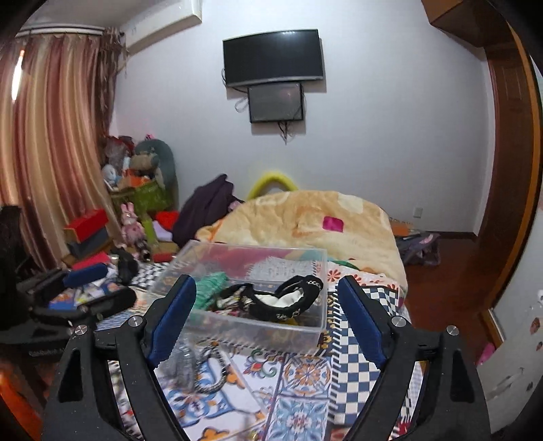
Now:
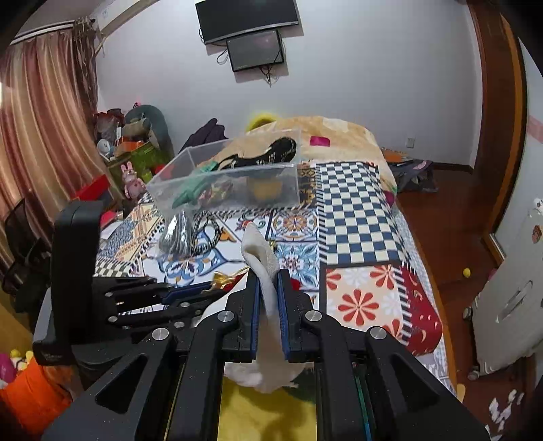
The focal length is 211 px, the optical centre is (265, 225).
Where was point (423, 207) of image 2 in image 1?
[424, 282]
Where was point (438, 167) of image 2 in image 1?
[442, 236]
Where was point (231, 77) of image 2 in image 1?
[248, 128]
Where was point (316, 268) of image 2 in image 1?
[323, 427]
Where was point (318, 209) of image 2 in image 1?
[333, 358]
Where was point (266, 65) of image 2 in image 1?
[284, 121]
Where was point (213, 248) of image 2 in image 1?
[219, 391]
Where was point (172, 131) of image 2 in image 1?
[180, 173]
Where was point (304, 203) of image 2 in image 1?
[319, 349]
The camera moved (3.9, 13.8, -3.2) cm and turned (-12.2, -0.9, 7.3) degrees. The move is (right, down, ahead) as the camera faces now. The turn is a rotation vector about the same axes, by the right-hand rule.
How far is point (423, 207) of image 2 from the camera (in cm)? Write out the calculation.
Same point in image 1: (424, 282)
Lens distortion: too large to triangulate
Depth ≈ 113.8 cm
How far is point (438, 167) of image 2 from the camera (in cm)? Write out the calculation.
Same point in image 1: (442, 236)
Lens distortion: too large to triangulate
Depth ≈ 145.3 cm
